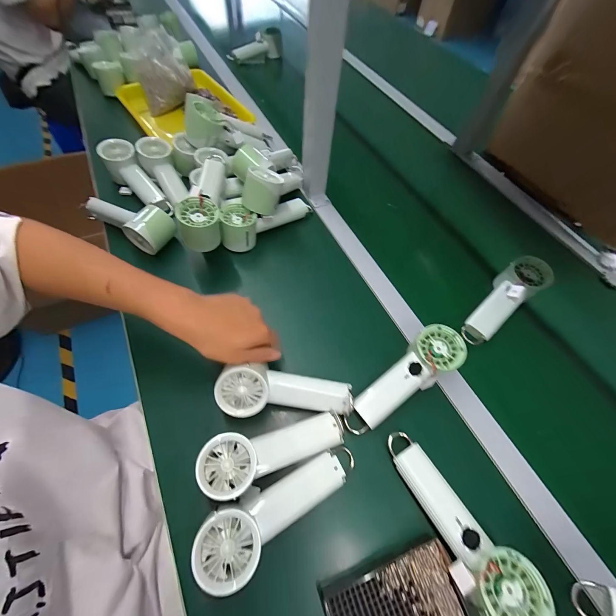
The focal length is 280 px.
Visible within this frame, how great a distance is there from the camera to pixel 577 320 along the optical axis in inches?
22.23

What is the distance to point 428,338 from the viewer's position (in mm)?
404

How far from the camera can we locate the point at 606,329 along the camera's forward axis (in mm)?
542

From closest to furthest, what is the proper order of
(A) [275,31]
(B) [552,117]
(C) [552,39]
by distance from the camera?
1. (C) [552,39]
2. (B) [552,117]
3. (A) [275,31]

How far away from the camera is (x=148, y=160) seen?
1.845 feet

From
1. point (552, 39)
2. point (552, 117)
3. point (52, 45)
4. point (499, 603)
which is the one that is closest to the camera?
point (499, 603)

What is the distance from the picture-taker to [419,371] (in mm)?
389

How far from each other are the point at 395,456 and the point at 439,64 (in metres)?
0.69

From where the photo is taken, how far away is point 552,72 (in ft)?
1.77

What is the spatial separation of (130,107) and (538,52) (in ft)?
3.22

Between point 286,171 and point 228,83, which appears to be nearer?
point 286,171

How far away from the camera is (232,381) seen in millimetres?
342

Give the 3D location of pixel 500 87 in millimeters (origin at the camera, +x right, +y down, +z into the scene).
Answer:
(421, -482, 612)

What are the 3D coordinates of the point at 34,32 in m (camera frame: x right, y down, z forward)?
(-0.918, -0.927, 0.942)

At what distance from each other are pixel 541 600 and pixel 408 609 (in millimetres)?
125

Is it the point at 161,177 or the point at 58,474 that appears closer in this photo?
the point at 58,474

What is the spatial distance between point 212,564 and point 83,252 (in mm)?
344

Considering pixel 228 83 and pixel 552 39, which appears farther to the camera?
pixel 228 83

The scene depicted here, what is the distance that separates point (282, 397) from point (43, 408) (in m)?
0.25

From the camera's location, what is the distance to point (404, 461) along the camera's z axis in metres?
0.35

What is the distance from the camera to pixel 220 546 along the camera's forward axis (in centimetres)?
27.3

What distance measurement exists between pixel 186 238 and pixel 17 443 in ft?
1.02

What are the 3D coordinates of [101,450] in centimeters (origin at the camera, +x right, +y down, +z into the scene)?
(-24.8, 17.1, 33.7)
